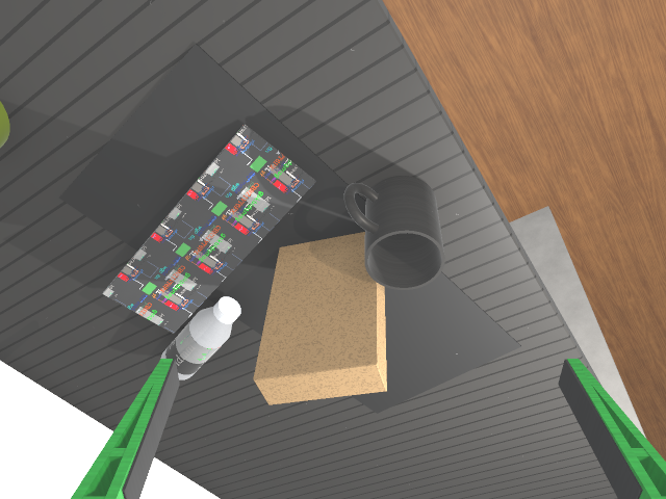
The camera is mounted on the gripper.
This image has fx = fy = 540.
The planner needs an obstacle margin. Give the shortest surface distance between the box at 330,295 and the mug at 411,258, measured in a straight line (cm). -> 0.4
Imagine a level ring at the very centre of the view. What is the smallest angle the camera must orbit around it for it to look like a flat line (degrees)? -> 49
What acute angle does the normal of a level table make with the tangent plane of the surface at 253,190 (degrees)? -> 77
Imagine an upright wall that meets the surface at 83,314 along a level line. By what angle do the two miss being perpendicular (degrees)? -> 0
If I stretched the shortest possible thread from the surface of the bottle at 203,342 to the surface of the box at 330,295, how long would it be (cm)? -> 7.5
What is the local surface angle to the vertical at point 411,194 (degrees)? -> 0
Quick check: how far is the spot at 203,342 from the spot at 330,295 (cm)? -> 20.6
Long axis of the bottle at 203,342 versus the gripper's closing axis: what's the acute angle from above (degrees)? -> 54
